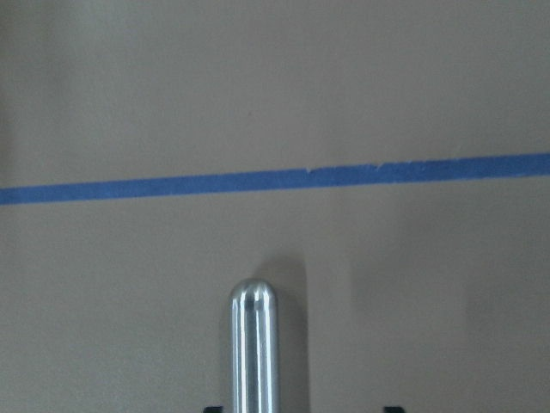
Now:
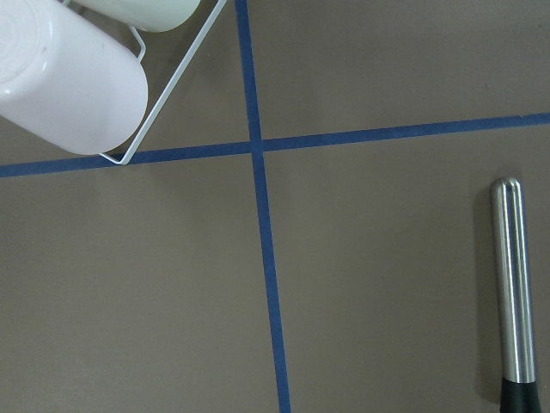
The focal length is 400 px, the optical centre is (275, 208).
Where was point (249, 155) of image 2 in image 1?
out of view
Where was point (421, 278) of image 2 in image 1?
out of view
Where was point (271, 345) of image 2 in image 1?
out of view
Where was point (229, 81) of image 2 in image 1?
out of view
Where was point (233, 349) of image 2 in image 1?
out of view
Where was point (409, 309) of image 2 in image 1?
out of view
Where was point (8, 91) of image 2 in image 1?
out of view
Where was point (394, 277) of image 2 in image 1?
out of view
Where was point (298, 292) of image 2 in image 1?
out of view
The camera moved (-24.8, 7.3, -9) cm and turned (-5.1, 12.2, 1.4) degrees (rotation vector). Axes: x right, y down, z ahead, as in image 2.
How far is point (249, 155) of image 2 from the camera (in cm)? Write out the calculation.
In image 1: out of view, so can't triangulate
Depth ≈ 34.1 cm
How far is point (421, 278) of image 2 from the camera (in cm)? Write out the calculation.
In image 1: out of view, so can't triangulate
Depth ≈ 35.3 cm
